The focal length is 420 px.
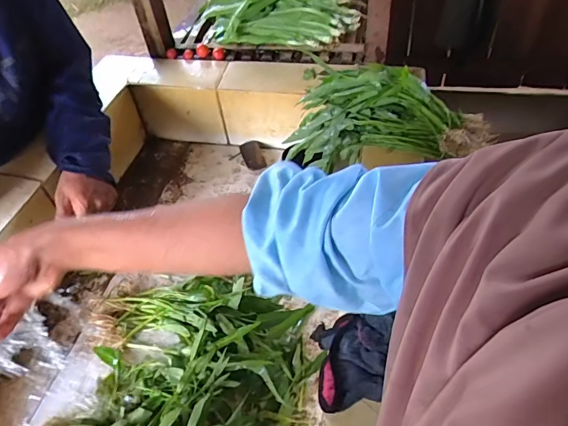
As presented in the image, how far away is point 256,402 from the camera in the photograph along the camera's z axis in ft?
1.820

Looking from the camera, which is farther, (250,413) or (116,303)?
(116,303)

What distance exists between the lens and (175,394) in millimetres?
533

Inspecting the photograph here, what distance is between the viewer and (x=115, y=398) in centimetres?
55.9

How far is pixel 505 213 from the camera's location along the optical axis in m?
0.240

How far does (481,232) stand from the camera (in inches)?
9.74

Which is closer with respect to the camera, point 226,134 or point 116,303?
point 116,303

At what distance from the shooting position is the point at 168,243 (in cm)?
38.4

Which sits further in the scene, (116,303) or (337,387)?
(116,303)

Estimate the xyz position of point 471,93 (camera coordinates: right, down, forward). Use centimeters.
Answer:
(94.2, -60.2, 212.9)

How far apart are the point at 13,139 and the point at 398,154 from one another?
2.022 feet

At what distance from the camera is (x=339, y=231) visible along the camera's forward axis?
1.084 feet

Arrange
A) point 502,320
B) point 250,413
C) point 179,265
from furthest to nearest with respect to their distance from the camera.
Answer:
point 250,413 > point 179,265 > point 502,320

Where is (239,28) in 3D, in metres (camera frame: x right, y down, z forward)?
(-0.090, -0.374, 0.862)

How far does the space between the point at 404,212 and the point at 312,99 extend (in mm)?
445

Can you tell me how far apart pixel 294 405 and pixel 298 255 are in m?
0.295

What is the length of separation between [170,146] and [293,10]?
0.386 metres

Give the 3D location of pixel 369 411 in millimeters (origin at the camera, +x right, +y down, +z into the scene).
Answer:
(82, 190, 407)

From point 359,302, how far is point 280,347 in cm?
27.5

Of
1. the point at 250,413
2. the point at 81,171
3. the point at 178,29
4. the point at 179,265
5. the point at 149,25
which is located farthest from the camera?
the point at 178,29

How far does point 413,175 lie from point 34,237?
1.047ft

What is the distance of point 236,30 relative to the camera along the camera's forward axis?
863 mm

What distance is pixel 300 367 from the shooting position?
580 millimetres
